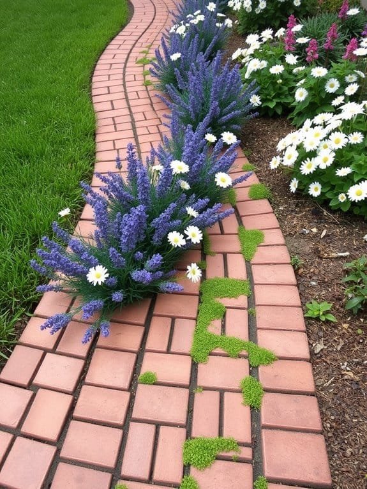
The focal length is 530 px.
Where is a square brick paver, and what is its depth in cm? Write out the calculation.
Location: (92, 443)
Opposite edges: (64, 441), (119, 447)
Apparent size = √((119 - 64)² + (447 - 441)²) = 55 px
Actual size ≈ 17.7 cm
Depth = focal length × actual size / apparent size = 530 × 17.7 / 55 = 170.6 cm
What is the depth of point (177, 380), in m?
1.839
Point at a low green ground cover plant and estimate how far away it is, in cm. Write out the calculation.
Location: (320, 311)
Opposite edges: (306, 306), (336, 318)
Apparent size = √((336 - 306)² + (318 - 306)²) = 32 px
Actual size ≈ 12.2 cm
Depth = focal length × actual size / apparent size = 530 × 12.2 / 32 = 202.1 cm
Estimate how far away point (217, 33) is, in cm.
387.2
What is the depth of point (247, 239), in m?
2.328
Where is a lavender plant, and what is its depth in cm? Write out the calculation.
Location: (126, 241)
Opposite edges: (42, 325), (216, 176)
Apparent size = √((216 - 42)² + (325 - 176)²) = 229 px
Actual size ≈ 87.8 cm
Depth = focal length × actual size / apparent size = 530 × 87.8 / 229 = 203.2 cm
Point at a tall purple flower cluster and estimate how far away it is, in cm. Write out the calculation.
Location: (213, 97)
Opposite edges: (159, 97), (251, 105)
Apparent size = √((251 - 159)² + (105 - 97)²) = 92 px
Actual size ≈ 50.9 cm
Depth = focal length × actual size / apparent size = 530 × 50.9 / 92 = 293.2 cm
